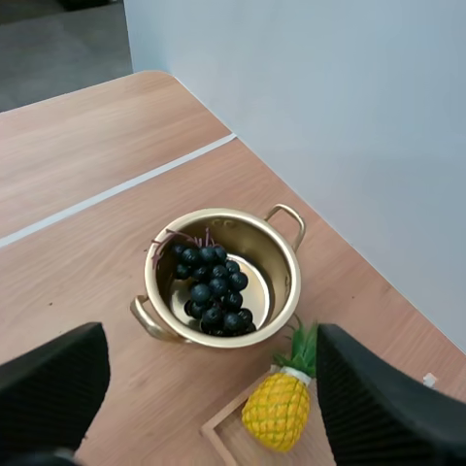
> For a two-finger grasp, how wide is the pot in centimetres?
16.4 cm wide.
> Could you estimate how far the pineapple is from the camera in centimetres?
The camera is 33.4 cm from the pineapple.
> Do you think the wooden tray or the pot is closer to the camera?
The wooden tray, it seems.
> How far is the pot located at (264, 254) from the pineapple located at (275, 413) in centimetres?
Roughly 18.4 cm in a straight line.
